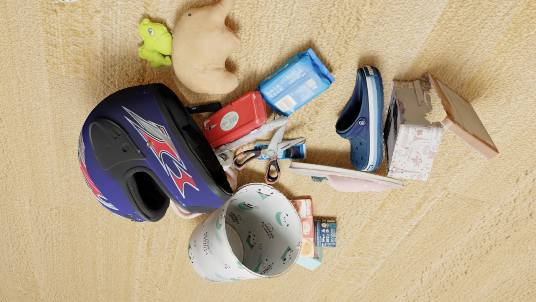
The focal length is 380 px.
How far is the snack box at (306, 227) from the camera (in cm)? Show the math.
Edges: (301, 199), (307, 257)
True size ≈ 15.7 cm
Apparent size = sqrt((307 - 301)^2 + (257 - 199)^2) = 58 px
Depth = focal length * true size / apparent size = 380 * 15.7 / 58 = 102.9 cm
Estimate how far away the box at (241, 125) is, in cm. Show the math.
Edges: (216, 153), (286, 116)
True size ≈ 17.7 cm
Apparent size = sqrt((286 - 216)^2 + (153 - 116)^2) = 79 px
Depth = focal length * true size / apparent size = 380 * 17.7 / 79 = 85.1 cm
